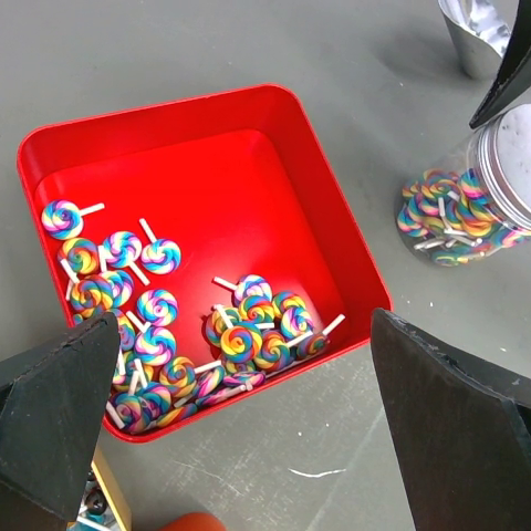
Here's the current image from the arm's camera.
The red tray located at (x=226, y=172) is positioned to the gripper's left.
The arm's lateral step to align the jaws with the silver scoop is 21 cm to the right.
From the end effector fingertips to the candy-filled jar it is 21 cm.
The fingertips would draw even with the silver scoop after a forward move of 33 cm.
